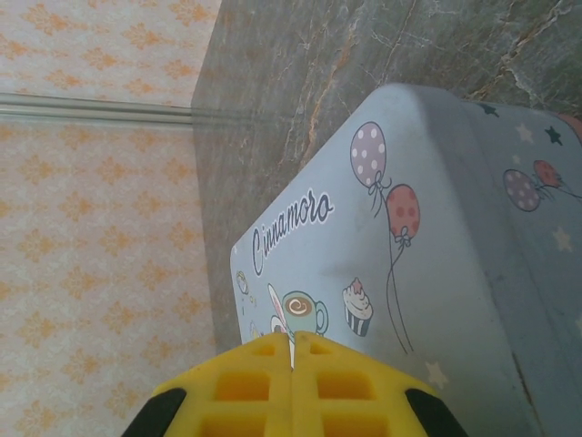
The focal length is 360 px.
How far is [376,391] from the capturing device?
0.065 metres

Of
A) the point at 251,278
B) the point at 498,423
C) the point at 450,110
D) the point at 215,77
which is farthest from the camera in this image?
the point at 215,77

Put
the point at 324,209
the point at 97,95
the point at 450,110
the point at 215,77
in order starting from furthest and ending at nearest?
the point at 97,95 → the point at 215,77 → the point at 324,209 → the point at 450,110

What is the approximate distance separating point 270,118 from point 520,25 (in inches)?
9.65

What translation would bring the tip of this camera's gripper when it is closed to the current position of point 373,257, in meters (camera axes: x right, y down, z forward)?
(0.023, -0.023, 0.011)

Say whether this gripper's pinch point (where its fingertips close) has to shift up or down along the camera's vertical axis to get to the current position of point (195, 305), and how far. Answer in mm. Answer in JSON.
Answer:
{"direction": "down", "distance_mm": 143}

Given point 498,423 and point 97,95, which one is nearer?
point 498,423

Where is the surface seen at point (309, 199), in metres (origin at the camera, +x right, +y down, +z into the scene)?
(0.006, -0.006, 0.136)

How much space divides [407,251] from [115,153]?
745 mm

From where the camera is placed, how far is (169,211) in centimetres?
72.8

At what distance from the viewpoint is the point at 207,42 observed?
0.584 m

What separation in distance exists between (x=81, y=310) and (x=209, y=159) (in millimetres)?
353

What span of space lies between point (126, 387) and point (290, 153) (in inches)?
21.95

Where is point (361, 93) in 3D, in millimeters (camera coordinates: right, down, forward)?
(41, -75, 219)

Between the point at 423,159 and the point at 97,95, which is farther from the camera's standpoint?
the point at 97,95

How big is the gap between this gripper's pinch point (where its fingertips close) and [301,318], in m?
0.050

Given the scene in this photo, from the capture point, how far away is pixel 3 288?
587 millimetres

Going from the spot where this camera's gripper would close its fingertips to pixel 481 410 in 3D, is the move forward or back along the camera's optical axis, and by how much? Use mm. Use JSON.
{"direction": "back", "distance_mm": 20}

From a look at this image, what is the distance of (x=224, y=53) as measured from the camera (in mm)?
485

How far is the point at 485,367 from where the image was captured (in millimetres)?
73

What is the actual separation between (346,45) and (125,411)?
678mm

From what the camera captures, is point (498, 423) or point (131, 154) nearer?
point (498, 423)

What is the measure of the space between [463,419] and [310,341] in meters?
0.037

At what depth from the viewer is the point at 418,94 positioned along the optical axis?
0.301ft

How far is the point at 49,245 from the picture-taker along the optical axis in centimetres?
62.9

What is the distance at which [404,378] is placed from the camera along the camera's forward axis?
0.068m

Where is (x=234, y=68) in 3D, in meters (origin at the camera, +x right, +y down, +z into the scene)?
(-0.077, -0.186, 0.450)
